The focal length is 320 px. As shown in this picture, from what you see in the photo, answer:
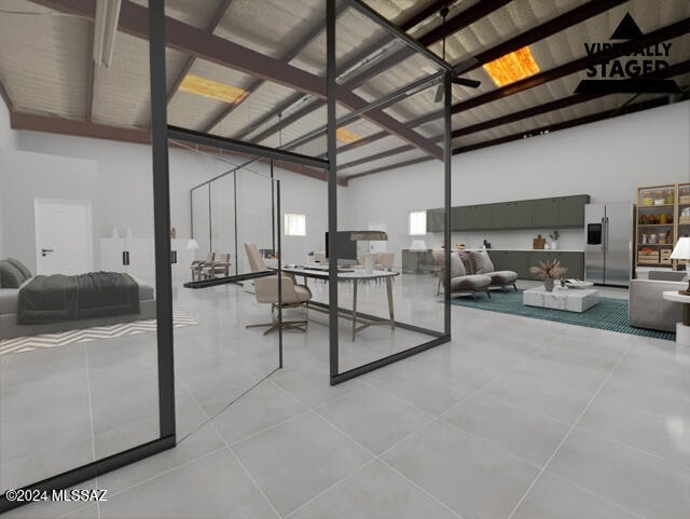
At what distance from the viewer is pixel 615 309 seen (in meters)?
4.90

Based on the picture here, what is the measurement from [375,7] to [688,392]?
17.7 feet

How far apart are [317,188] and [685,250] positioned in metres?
3.68

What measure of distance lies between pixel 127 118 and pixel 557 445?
3097mm

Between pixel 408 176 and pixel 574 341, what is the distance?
8.75 m

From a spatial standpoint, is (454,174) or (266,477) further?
(454,174)

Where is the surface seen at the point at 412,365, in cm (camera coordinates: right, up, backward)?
(59, -93, -283)

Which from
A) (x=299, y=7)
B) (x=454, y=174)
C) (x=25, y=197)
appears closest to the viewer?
(x=25, y=197)

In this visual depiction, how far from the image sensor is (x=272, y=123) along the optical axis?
3.09m

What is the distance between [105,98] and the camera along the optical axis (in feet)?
6.79

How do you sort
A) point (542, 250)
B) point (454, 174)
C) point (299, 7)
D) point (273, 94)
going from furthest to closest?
point (454, 174)
point (542, 250)
point (273, 94)
point (299, 7)

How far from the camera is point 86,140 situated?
6.13 ft

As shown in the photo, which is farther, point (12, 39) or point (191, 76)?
point (191, 76)

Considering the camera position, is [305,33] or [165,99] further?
[305,33]

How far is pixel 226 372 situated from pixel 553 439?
232 cm

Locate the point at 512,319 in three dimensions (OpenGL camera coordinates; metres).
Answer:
(2.29, -0.82, -4.40)

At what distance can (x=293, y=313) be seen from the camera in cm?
502

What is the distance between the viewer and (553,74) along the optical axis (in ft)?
19.1

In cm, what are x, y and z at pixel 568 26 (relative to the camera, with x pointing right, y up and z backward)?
(312, 325, -450)

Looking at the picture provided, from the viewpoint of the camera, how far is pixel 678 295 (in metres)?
3.21

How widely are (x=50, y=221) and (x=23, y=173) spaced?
0.28 meters

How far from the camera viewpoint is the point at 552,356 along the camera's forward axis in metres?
3.00

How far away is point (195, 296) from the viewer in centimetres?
264
